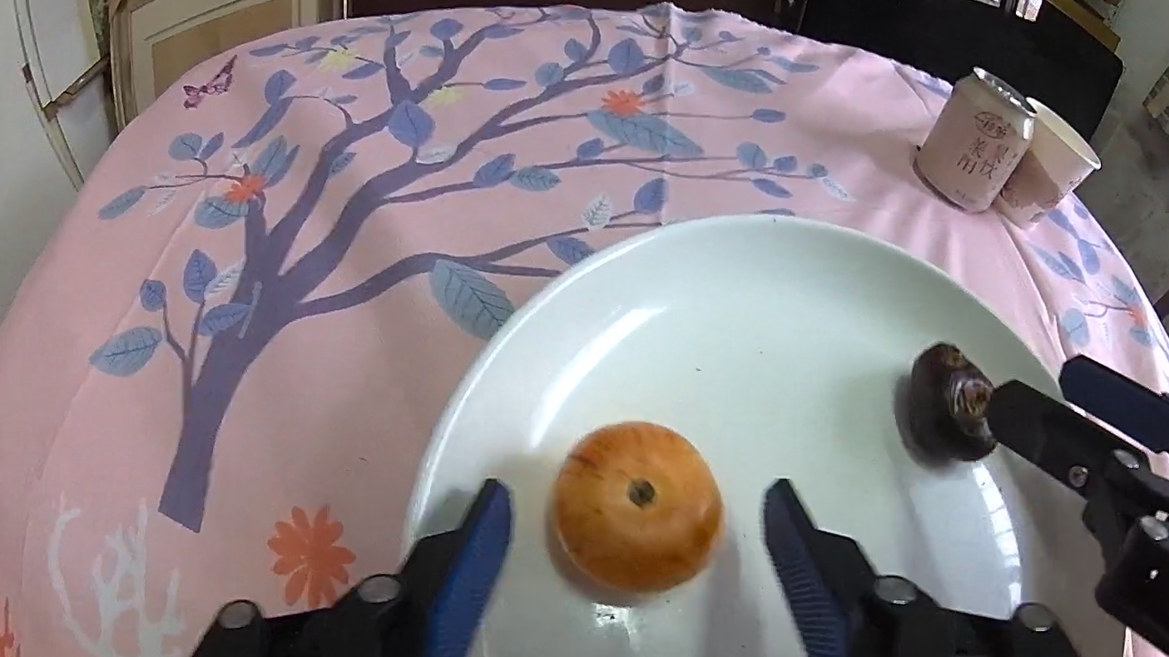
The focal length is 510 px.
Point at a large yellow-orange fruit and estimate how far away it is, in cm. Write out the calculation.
Position in the image: (636, 500)
Endpoints: (552, 507), (721, 507)
Size in the image = 721 - 552 = 169 px
Physical size ≈ 4.2 cm
Distance from the camera = focal length × physical size / size in the image = 510 × 4.2 / 169 = 12.7 cm
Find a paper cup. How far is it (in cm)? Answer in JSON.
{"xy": [1033, 200], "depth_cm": 27.8}
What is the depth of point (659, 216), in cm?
23.1
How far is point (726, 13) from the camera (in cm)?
40.7
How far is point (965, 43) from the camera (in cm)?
78.9
